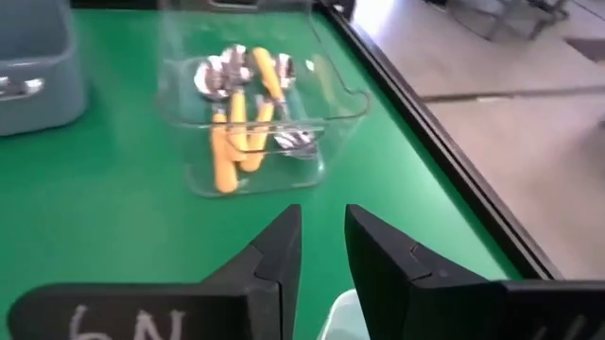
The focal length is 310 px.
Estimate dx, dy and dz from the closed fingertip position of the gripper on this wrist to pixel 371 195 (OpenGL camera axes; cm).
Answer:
(6.7, -1.1, -22.2)

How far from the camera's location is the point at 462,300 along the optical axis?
46 millimetres

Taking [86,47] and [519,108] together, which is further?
[519,108]

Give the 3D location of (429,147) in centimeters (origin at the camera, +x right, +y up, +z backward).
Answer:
(16.4, 2.6, -39.0)

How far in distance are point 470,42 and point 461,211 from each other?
9.911 ft

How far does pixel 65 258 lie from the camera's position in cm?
23.6

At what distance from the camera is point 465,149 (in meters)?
1.82

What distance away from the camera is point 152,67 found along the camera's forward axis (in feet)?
1.30

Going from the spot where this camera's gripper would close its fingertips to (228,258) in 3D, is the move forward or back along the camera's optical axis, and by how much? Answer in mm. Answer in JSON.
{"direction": "forward", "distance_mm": 151}

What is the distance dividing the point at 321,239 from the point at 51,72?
0.28 metres

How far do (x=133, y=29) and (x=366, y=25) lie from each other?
8.191ft

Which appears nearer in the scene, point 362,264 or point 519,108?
point 362,264

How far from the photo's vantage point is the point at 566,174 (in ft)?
6.19

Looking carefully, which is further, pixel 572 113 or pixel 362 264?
pixel 572 113

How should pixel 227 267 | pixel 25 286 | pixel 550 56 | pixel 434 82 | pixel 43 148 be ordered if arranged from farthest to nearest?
1. pixel 550 56
2. pixel 434 82
3. pixel 43 148
4. pixel 25 286
5. pixel 227 267

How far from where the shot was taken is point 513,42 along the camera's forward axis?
9.645 ft

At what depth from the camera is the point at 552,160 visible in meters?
1.94

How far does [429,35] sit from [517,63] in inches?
32.20

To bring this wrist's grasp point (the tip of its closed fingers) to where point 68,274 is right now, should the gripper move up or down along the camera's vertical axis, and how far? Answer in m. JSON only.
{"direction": "down", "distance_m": 0.062}

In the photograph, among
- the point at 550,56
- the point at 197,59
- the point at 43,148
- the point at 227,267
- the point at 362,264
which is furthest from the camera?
the point at 550,56

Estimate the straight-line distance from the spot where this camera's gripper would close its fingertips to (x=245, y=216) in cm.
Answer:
19.0

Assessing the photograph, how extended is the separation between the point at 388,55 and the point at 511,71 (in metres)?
1.16

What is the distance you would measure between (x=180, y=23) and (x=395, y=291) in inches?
20.38

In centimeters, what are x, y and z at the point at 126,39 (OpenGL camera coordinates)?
(-24.0, 17.8, -42.2)

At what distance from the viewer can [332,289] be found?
261 millimetres

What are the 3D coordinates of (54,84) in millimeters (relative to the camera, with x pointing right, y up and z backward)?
(-217, 74, -270)

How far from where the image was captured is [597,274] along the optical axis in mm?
1463
